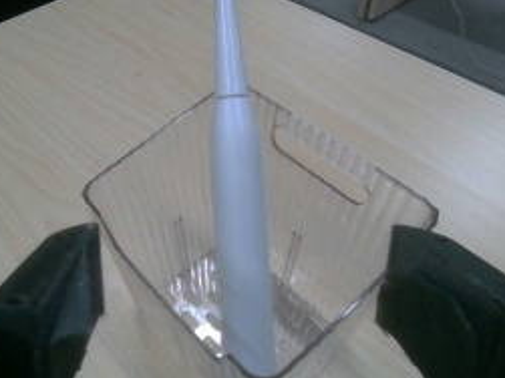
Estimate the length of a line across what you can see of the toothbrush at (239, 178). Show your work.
Real size ≈ 2.2 cm
Endpoints: (211, 181), (261, 177)
Size in pixels = √((261 − 211)² + (181 − 177)²) = 50 px
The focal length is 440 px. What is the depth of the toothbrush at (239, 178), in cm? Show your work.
Depth = focal length × real size ÷ size in pixels = 440 × 2.2 ÷ 50 = 19.4 cm
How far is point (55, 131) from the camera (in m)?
0.363
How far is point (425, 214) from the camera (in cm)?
15.6
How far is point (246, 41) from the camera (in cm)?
43.6
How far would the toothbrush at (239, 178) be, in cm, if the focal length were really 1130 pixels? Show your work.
Depth = focal length × real size ÷ size in pixels = 1130 × 2.2 ÷ 50 = 49.7 cm
